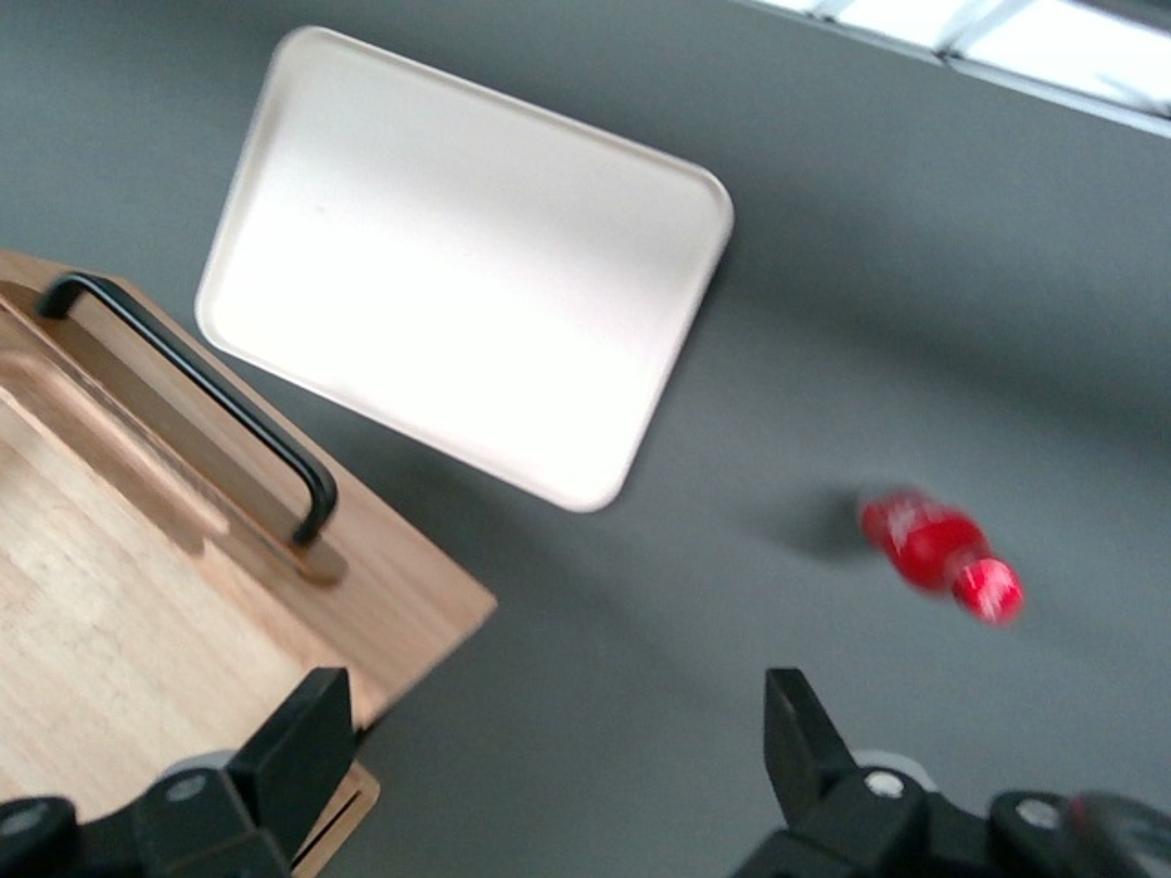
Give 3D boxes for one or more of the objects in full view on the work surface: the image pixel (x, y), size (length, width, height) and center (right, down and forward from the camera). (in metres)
red bottle: [937, 547], [0.048, 0.045, 0.173], [0.207, 0.064, 0.432] m

